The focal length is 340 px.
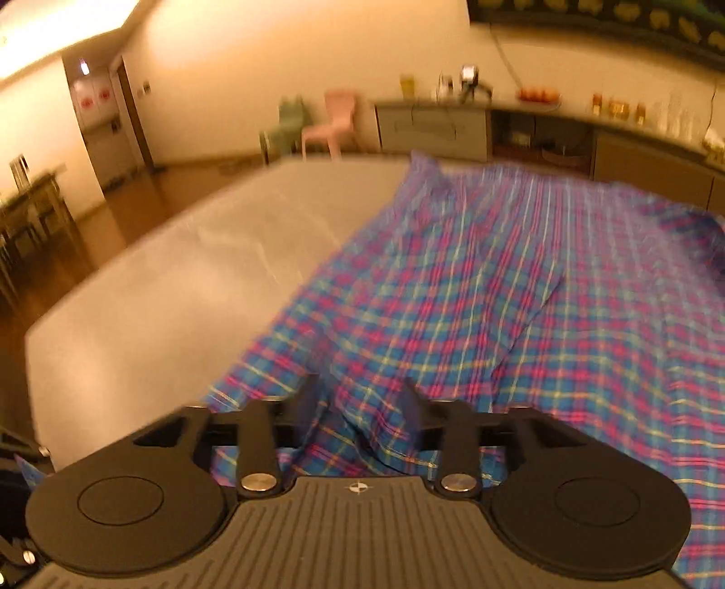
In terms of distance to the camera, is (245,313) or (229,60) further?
(229,60)

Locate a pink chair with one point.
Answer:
(342,108)

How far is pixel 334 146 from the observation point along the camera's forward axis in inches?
71.40

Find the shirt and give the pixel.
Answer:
(498, 295)

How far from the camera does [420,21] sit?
1.258m

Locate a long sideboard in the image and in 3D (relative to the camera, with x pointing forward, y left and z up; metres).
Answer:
(435, 128), at (1.383, -0.319, 0.838)

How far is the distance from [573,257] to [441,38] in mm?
1684

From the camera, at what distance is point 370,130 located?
1895 millimetres

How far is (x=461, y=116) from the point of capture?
1.274 meters

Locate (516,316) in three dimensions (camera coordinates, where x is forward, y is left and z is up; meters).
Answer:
(0.216, -0.103, -0.004)

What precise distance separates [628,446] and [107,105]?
5.244m

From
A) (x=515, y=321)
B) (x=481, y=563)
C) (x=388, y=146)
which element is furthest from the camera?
(x=388, y=146)

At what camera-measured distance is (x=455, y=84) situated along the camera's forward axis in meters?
1.433

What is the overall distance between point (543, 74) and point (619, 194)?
1322mm

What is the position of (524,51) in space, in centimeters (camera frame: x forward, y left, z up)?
(111.3, -73.9, 121.1)

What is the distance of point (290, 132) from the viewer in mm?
2055

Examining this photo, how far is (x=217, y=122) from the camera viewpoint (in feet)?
8.352

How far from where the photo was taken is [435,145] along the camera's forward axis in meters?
1.441

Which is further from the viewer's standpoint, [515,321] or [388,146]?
[388,146]

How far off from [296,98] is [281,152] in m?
0.409
